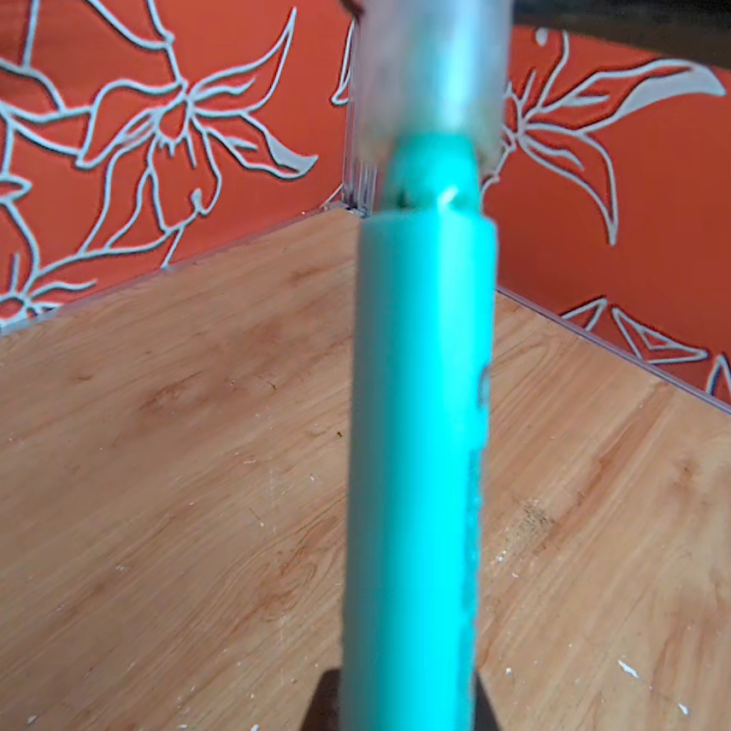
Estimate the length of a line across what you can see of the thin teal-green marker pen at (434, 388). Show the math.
Actual span: about 1.3 cm
Endpoints: (353, 384), (487, 391)
Span in pixels = sqrt((487 - 353)^2 + (391 - 384)^2) = 134 px
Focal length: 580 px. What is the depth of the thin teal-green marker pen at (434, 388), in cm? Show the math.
Distance from the camera = focal length * actual span / span in pixels = 580 * 1.3 / 134 = 5.6 cm
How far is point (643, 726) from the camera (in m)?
0.324
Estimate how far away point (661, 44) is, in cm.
9.1
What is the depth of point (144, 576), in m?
0.354
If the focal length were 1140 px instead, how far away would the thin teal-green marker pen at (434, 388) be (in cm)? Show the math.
Distance from the camera = focal length * actual span / span in pixels = 1140 * 1.3 / 134 = 11.1 cm
